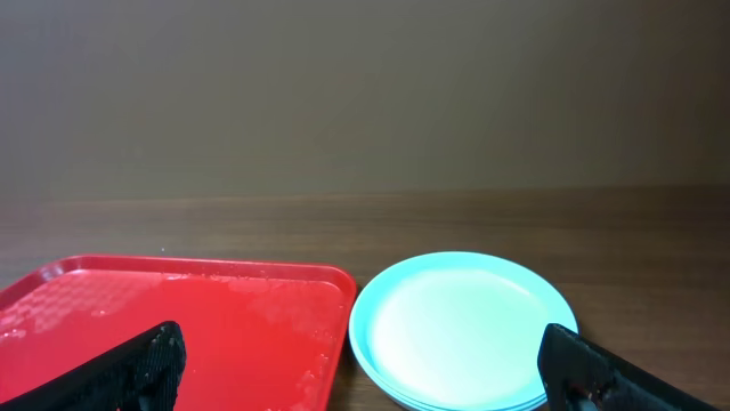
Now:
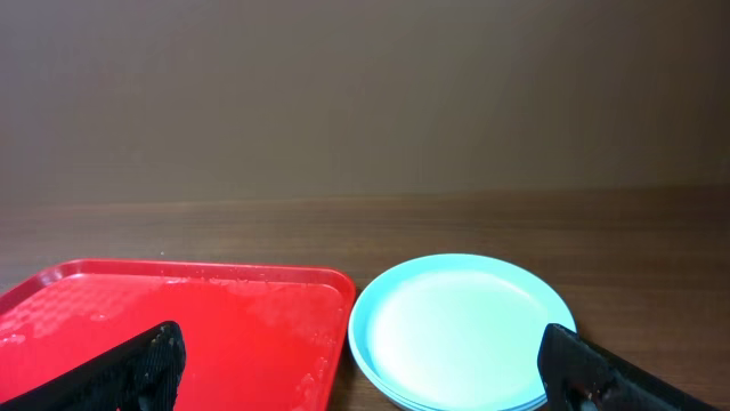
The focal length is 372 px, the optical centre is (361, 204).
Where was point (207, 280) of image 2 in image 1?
[207, 276]
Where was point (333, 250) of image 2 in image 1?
[334, 247]
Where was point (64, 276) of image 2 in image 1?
[65, 272]
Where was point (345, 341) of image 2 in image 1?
[345, 339]
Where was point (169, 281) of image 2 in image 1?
[170, 277]
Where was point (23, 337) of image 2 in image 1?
[24, 332]
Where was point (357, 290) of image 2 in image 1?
[358, 287]
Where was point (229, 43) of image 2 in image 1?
[230, 39]
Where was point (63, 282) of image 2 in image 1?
[64, 278]
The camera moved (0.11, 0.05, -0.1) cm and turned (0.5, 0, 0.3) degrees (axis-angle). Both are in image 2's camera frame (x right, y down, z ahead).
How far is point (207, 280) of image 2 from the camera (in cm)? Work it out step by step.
Match in image 1: (207, 276)
Lens distortion: small
With the camera's turn undone = (207, 276) rotated by (-0.5, 0, -0.3) degrees = (207, 280)
Shift in x = 207 - 207 = 0 px, too small to triangulate
Depth by eye: about 44.0 cm
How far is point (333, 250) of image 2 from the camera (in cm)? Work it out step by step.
Match in image 1: (334, 247)
Lens distortion: small
With the camera's turn undone = (334, 247) rotated by (-0.5, 0, -0.3) degrees = (334, 250)
Shift in x = 334 - 333 = 1 px, too small to triangulate
Depth by eye: about 48.2 cm
